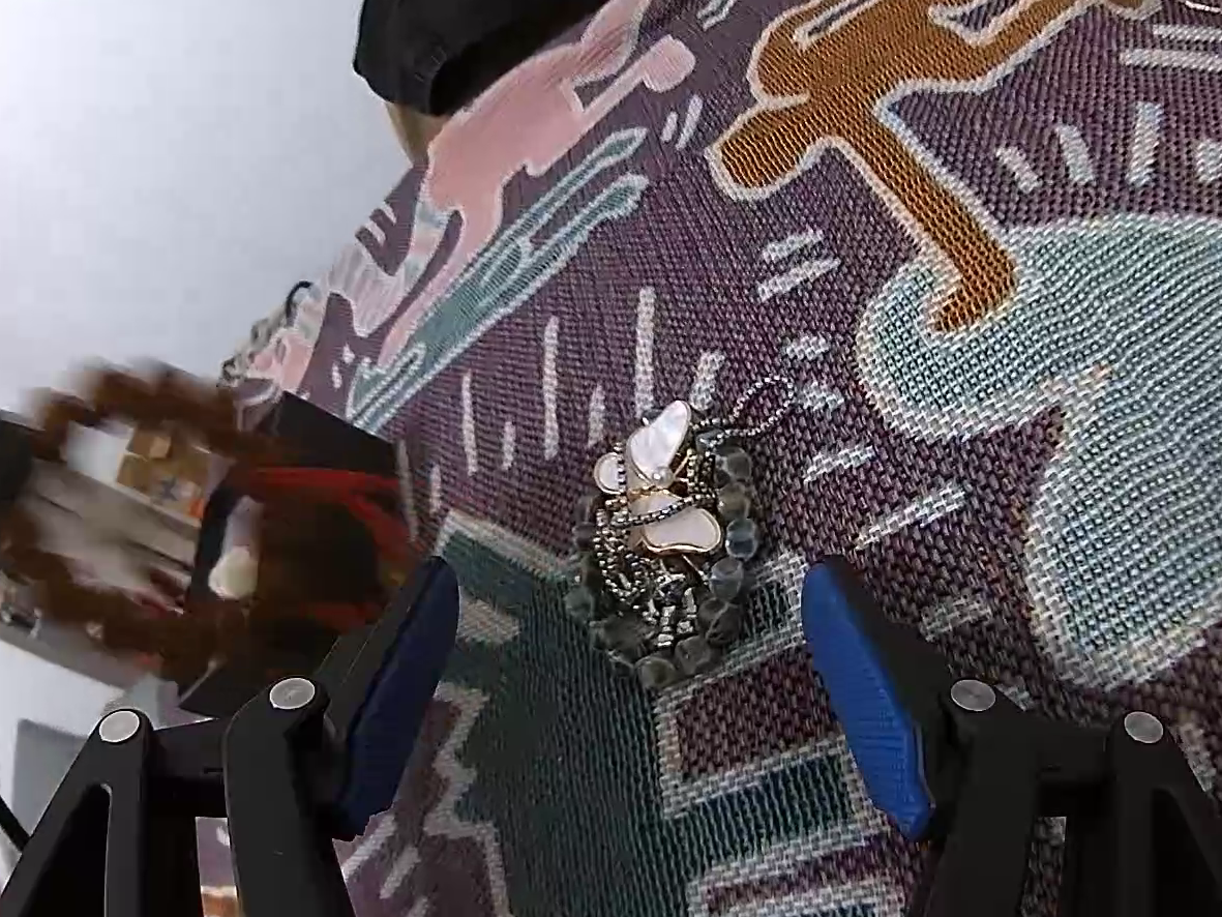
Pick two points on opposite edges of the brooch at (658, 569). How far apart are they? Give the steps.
Actual size ≈ 6.6 cm
Edge pixels: (635, 671), (695, 411)
Size in the image = √((695 - 635)² + (671 - 411)²) = 267 px
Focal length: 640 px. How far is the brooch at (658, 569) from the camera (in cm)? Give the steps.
Depth = focal length × actual size / size in the image = 640 × 6.6 / 267 = 15.8 cm
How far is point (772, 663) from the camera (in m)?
0.128
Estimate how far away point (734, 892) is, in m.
0.105
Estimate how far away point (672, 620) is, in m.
0.142
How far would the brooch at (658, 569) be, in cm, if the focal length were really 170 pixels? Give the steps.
Depth = focal length × actual size / size in the image = 170 × 6.6 / 267 = 4.2 cm
